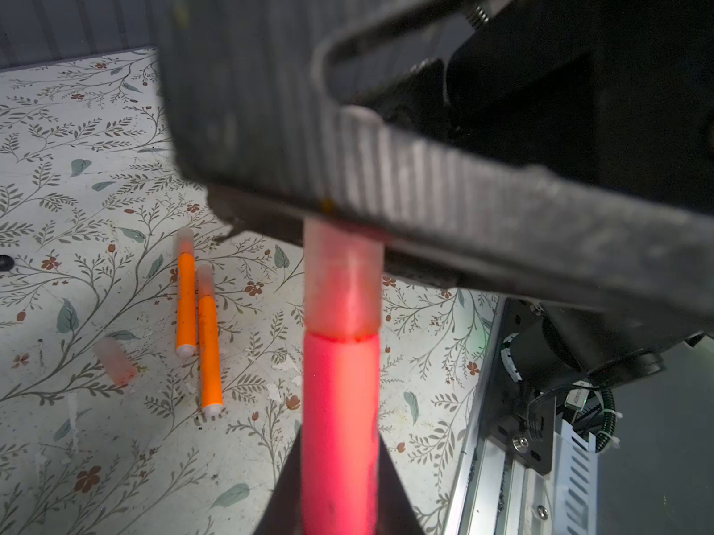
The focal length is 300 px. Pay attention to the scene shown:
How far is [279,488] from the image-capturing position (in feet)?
0.218

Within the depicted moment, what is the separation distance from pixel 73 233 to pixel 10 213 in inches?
2.35

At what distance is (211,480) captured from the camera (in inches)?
8.30

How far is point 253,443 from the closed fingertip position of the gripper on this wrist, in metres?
0.177

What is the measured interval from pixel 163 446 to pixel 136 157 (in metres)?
0.324

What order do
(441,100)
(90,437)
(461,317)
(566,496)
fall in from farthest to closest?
(461,317)
(566,496)
(90,437)
(441,100)

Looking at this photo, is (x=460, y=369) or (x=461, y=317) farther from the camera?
(x=461, y=317)

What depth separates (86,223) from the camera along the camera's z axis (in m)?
0.289

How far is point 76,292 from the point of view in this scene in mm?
249

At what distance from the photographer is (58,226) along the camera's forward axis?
0.910ft

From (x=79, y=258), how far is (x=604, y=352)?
0.465 meters

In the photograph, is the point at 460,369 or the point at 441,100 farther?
the point at 460,369

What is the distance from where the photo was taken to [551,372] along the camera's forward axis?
31.4 cm

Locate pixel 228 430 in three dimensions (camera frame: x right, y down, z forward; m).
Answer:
(-0.102, 0.120, 0.232)

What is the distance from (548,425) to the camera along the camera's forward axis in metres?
0.323

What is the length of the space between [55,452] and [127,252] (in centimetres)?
16.5

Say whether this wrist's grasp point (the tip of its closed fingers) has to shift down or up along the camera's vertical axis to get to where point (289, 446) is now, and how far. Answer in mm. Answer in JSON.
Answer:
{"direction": "down", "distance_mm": 85}

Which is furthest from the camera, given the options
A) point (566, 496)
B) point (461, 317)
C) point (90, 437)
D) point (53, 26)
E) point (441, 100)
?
point (53, 26)

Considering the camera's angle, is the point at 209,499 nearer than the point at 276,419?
Yes

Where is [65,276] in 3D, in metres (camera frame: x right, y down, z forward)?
(-0.264, 0.008, 0.254)

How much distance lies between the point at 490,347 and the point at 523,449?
10.3cm

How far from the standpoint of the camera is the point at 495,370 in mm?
346

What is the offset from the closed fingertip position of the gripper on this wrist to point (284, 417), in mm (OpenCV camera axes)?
(-54, 68, 157)

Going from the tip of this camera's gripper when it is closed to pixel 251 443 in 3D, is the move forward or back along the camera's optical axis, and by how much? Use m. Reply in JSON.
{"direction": "forward", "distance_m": 0.138}

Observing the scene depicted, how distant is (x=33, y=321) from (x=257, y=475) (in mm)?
216

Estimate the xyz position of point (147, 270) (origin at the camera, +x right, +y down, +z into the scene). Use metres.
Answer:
(-0.207, 0.003, 0.282)

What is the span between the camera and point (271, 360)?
0.274 meters
